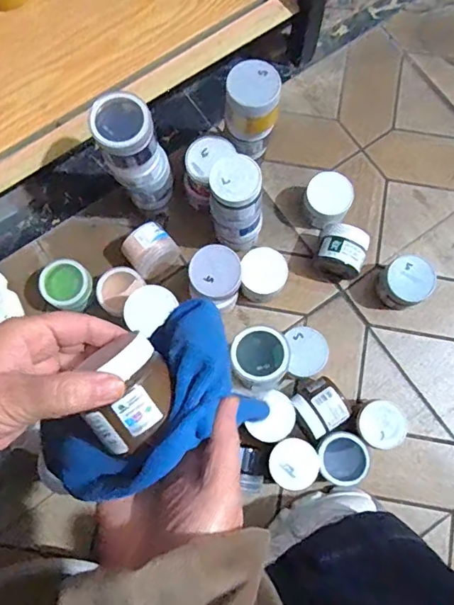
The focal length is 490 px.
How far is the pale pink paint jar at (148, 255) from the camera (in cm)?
63.3
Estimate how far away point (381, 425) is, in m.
0.56
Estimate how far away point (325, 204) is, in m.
0.61
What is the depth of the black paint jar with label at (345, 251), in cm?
63.1
